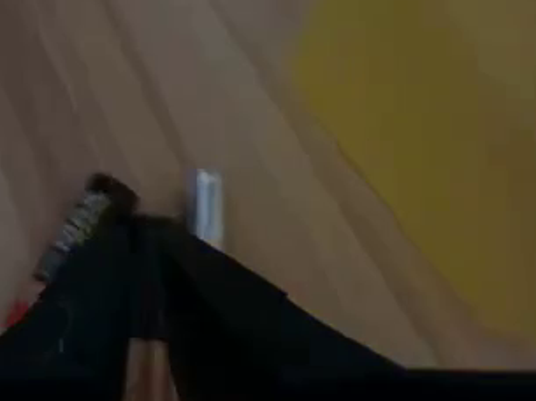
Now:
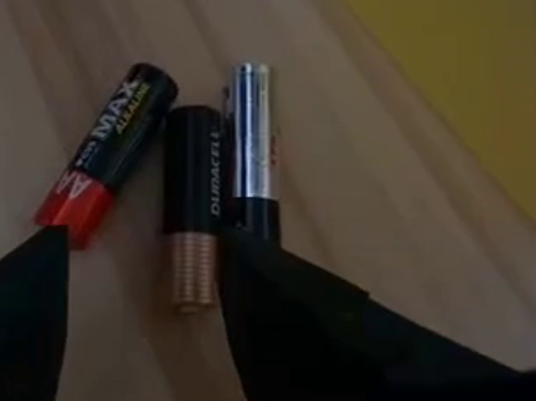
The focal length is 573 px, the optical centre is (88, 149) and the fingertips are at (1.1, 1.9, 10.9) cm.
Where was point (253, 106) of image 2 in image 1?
[208, 210]
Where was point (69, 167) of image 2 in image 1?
[34, 275]
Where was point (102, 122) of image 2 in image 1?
[65, 233]
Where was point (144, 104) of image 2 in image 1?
[103, 219]
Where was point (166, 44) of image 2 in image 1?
[132, 147]
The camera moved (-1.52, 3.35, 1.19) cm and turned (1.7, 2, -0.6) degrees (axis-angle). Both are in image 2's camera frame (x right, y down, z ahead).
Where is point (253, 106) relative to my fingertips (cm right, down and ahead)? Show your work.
Match in image 1: (208, 210)
Lens distortion: small
With the camera's turn undone = (208, 210) rotated by (-1.7, -2, 0.6) degrees = (187, 228)
Shift in y = 228 - 106 = 122 px
Pixels from centre = 228 - 149 = 79 px
Depth = (focal length * move down - pixels from centre * move ahead) / shift = (573 * 3.35 - 79 * 1.19) / 122 = (1919.55 - 94.01) / 122 = 1825.54 / 122 = 15.0 cm
Right of the camera = (x - centre x) * depth / focal length = (253 - 88) * 15.0 / 573 = 4.3 cm
Down from the camera = (y - centre y) * depth / focal length = (106 - 149) * 15.0 / 573 = -1.1 cm
From the fingertips = (right, down, depth) - fingertips = (4.3, -1.1, 15.0) - (1.1, 1.9, 10.9) = (3.2, -3.0, 4.1) cm
Between the fingers? no
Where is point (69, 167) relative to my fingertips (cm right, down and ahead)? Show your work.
Match in image 1: (34, 275)
Lens distortion: small
With the camera's turn undone = (34, 275) rotated by (-1.7, -2, 0.6) degrees = (12, 293)
Shift in y = 293 - 167 = 126 px
Pixels from centre = 293 - 149 = 144 px
Depth = (focal length * move down - pixels from centre * move ahead) / shift = (573 * 3.35 - 144 * 1.19) / 126 = (1919.55 - 171.36) / 126 = 1748.19 / 126 = 13.9 cm
Right of the camera = (x - centre x) * depth / focal length = (69 - 88) * 13.9 / 573 = -0.5 cm
Down from the camera = (y - centre y) * depth / focal length = (167 - 149) * 13.9 / 573 = 0.4 cm
From the fingertips = (right, down, depth) - fingertips = (-0.5, 0.4, 13.9) - (1.1, 1.9, 10.9) = (-1.6, -1.5, 3.0) cm
Between the fingers? no
